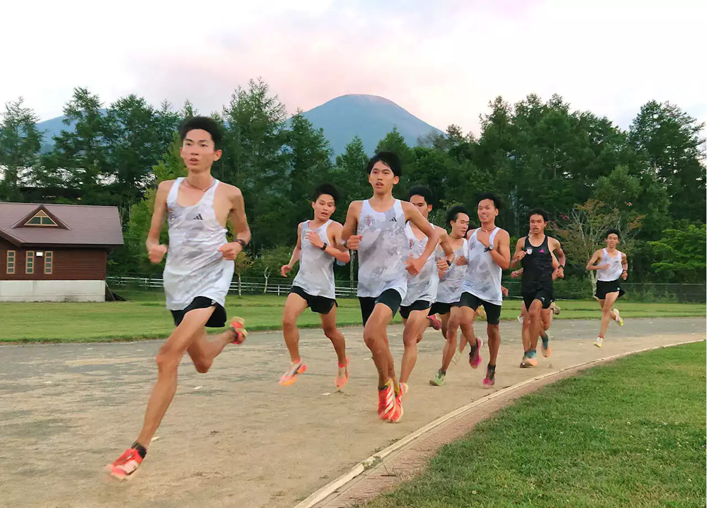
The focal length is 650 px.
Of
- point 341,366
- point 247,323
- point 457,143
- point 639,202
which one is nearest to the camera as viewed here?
point 341,366

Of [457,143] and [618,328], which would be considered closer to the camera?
[618,328]

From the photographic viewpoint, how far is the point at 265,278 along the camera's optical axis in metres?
51.0

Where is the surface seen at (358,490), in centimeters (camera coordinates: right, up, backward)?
(3, -150, -412)

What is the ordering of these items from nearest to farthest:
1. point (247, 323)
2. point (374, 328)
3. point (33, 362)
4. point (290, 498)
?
point (290, 498), point (374, 328), point (33, 362), point (247, 323)

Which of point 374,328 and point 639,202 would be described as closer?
point 374,328

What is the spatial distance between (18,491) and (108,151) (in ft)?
251

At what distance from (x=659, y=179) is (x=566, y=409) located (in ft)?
239

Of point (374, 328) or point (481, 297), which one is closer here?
point (374, 328)

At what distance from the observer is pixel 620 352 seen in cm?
1255

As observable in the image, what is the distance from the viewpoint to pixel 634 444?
5.12 m

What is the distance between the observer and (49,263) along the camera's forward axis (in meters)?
45.5

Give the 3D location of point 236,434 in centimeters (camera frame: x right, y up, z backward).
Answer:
(-102, -158, -568)

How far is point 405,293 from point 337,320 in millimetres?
13812

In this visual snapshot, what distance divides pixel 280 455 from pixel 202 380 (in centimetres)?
406

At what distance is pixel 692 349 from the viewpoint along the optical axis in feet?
40.8

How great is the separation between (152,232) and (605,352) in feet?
33.2

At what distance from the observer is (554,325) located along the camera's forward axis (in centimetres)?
2022

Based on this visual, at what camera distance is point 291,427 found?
6.02m

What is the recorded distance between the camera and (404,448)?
5.16 metres

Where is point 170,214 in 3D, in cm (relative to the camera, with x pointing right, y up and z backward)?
(-147, 32, -521)

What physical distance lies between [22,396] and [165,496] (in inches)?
174

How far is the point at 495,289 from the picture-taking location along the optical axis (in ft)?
29.0
